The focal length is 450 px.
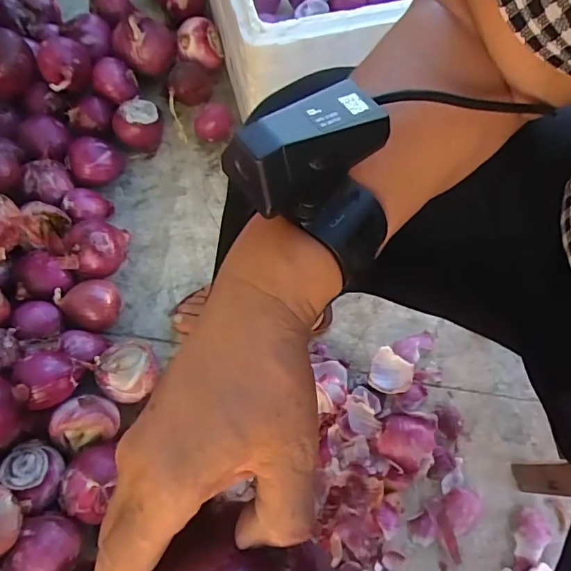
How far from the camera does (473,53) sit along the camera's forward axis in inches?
9.49

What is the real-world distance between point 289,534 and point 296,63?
627 mm

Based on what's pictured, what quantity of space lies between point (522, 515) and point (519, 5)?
2.203ft

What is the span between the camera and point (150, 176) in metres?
0.825

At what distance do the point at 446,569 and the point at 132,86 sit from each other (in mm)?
931

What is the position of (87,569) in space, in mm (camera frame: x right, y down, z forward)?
(-256, 367, 583)

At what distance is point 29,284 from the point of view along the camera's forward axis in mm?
672

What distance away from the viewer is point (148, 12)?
3.080ft

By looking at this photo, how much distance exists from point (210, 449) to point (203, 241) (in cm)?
64.8

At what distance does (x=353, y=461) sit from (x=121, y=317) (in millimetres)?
423

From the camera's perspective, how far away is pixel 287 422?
17.8cm

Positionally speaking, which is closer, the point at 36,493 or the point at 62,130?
the point at 36,493

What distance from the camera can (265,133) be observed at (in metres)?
0.170

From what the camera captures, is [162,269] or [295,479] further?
[162,269]

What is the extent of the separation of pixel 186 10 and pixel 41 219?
50.9cm

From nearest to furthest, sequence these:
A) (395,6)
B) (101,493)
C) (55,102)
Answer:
(101,493)
(395,6)
(55,102)

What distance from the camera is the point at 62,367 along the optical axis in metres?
0.600

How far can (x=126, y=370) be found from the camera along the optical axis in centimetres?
63.3

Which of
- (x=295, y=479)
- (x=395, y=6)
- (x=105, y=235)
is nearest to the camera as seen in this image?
(x=295, y=479)

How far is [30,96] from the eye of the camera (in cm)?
76.1

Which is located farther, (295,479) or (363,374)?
(363,374)

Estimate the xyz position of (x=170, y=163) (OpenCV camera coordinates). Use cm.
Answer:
(-21.4, -22.7, 84.0)

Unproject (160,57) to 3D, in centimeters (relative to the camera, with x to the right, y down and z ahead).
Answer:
(-23.5, -42.7, 84.3)
